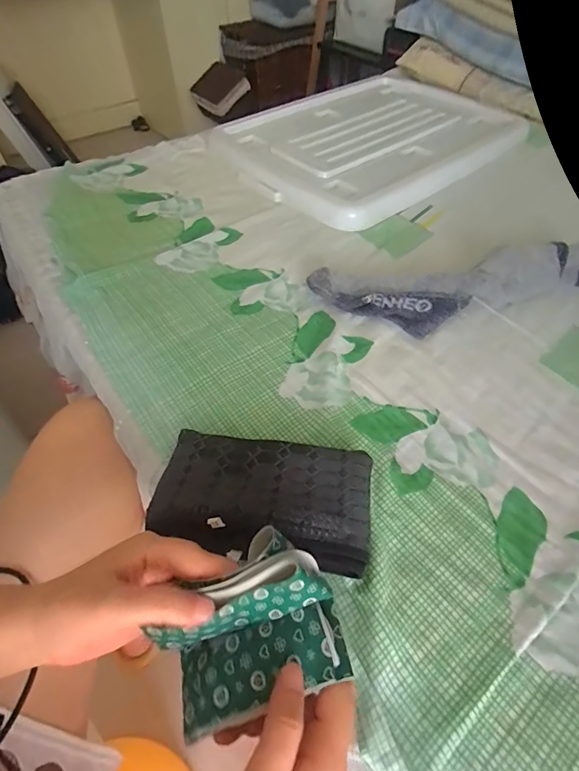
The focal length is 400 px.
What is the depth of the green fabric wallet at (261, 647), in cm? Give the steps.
Opposite edges: (157, 647), (325, 579)
True span: about 10.9 cm
Apparent span = sqrt((325 - 157)^2 + (647 - 579)^2) = 181 px
Depth = focal length * true span / apparent span = 400 * 10.9 / 181 = 24.1 cm
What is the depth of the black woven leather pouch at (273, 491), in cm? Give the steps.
Opposite edges: (154, 489), (371, 528)
True span: about 19.2 cm
Apparent span = sqrt((371 - 154)^2 + (528 - 489)^2) = 220 px
Depth = focal length * true span / apparent span = 400 * 19.2 / 220 = 34.9 cm
